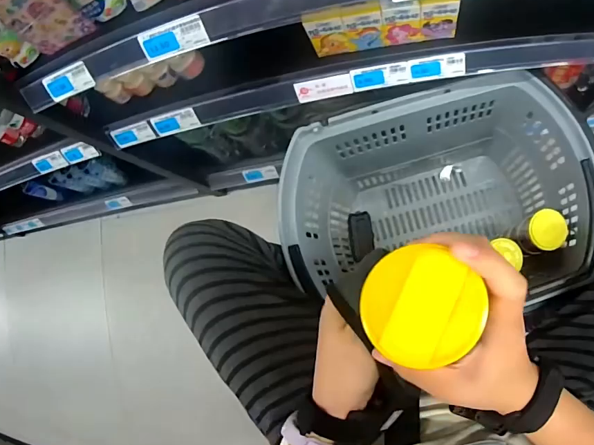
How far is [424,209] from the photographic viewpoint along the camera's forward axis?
90.7cm

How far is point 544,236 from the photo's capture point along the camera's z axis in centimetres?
56.5

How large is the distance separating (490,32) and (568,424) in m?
0.479

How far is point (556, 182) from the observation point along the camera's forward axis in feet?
2.057

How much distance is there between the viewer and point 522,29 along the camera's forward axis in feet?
1.540

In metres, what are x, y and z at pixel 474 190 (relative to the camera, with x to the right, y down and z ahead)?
(0.388, -0.069, 0.871)

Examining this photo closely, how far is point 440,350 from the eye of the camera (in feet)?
0.652

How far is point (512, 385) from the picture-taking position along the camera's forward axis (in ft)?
0.743

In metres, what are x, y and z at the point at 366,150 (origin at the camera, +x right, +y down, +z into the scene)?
(0.121, -0.126, 0.729)

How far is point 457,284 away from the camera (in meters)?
0.203

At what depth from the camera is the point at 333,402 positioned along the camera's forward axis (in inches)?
11.08

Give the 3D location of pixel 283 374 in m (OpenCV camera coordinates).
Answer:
(-0.020, 0.173, 0.466)

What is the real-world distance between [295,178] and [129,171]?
555 mm

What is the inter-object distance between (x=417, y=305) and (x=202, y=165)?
935 mm

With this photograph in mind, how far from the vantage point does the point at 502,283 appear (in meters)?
0.197
